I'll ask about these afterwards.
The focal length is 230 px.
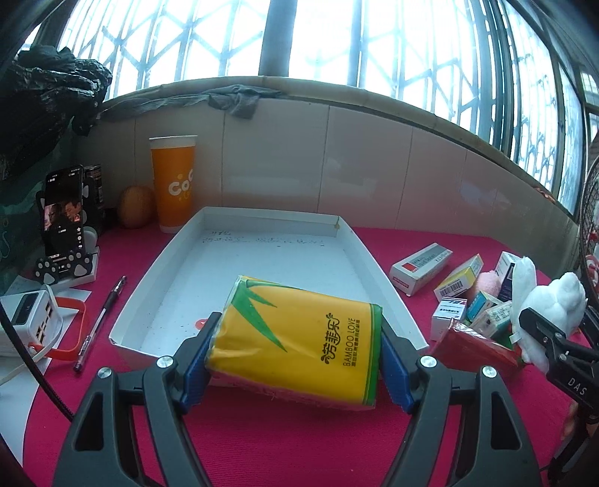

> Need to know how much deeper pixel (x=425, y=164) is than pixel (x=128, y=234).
11.0cm
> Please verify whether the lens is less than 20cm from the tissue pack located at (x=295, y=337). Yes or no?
yes
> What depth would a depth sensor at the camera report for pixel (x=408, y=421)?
13.1cm
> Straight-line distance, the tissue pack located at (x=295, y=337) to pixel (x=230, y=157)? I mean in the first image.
39.6cm
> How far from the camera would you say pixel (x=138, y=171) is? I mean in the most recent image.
37.4cm
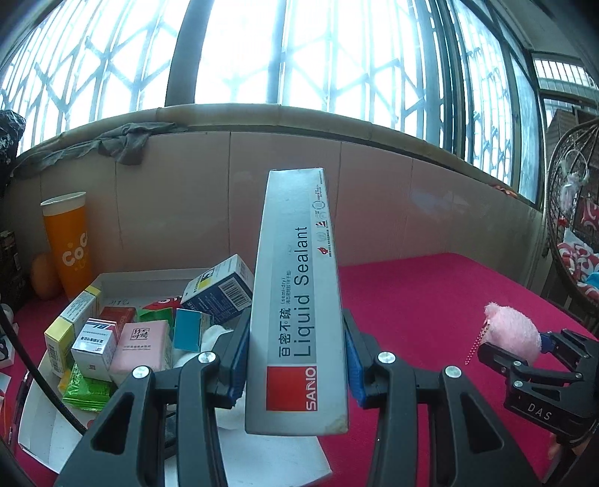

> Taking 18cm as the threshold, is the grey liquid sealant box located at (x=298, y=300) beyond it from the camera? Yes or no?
no
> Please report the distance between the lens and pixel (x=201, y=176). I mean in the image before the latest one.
40.6cm
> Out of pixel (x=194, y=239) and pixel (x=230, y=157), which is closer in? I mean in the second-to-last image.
pixel (x=194, y=239)
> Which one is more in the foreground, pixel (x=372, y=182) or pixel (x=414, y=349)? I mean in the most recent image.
pixel (x=414, y=349)
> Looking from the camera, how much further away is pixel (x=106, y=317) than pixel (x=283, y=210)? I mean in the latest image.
6.2cm
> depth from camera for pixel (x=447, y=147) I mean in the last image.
64.2cm
